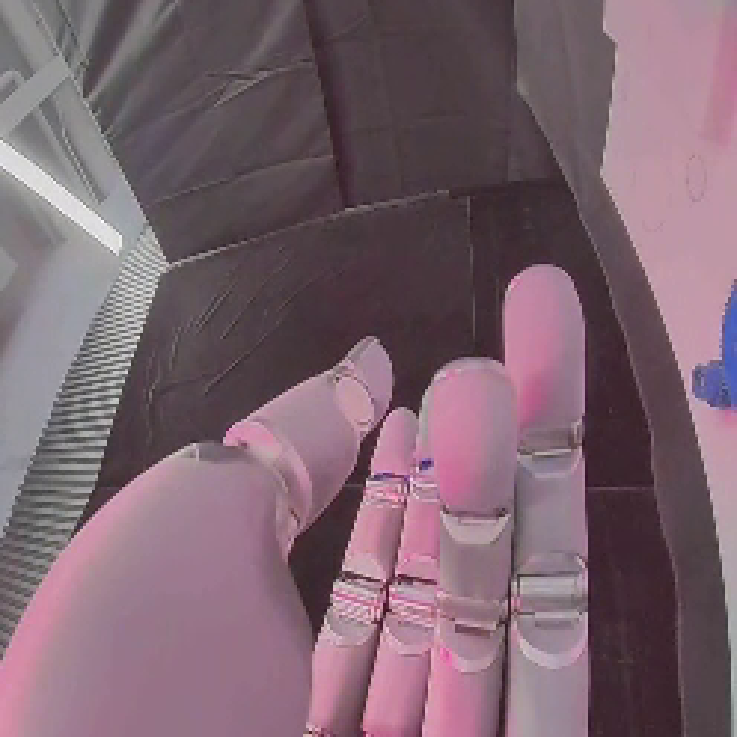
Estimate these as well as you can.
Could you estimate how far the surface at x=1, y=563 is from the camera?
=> 1.09 m
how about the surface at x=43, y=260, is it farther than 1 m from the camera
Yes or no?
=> Yes
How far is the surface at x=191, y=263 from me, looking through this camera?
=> 1.56 m
